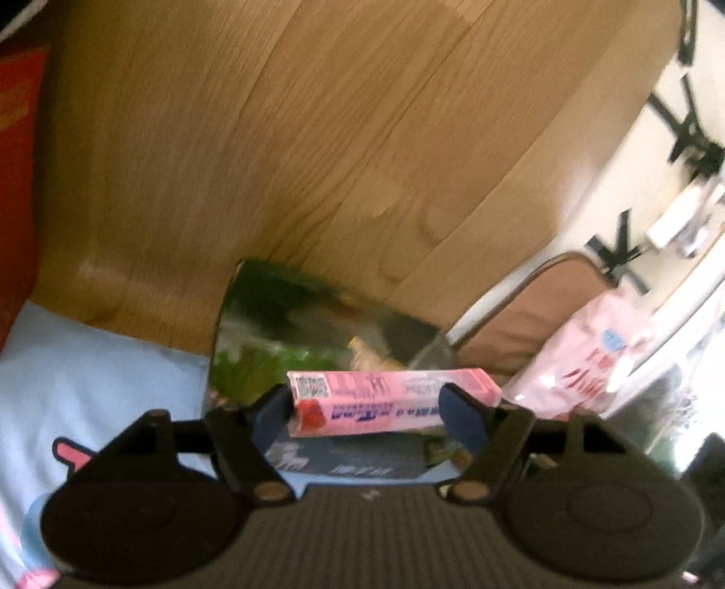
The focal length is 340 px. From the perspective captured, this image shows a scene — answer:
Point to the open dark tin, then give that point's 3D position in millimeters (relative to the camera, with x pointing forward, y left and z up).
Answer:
(316, 349), at (219, 35, -25)

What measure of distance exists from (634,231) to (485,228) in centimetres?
22.7

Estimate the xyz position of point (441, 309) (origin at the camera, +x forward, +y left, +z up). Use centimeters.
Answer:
(32.8, -6.9, 0.1)

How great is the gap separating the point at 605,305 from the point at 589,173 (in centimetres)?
12.7

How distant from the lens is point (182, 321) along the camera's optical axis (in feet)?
0.81

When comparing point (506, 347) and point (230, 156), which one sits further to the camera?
point (506, 347)

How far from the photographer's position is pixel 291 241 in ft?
0.78

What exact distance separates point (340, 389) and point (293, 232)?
13.4 centimetres

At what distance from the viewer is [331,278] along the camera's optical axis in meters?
0.27

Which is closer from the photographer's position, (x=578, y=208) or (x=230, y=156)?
(x=230, y=156)

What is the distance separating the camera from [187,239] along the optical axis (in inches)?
8.40

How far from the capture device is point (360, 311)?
0.28 metres

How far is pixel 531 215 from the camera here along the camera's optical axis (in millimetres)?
244

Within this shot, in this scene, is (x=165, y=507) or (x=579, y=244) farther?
(x=579, y=244)

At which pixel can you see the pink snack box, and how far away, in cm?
[389, 400], 14.7 cm

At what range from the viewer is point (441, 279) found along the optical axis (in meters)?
0.29

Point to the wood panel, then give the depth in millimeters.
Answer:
[316,135], 182 millimeters

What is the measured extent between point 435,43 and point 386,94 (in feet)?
0.14

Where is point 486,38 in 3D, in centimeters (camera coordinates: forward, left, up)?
(14.2, -6.9, 16.1)

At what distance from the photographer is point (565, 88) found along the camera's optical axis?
0.17 m
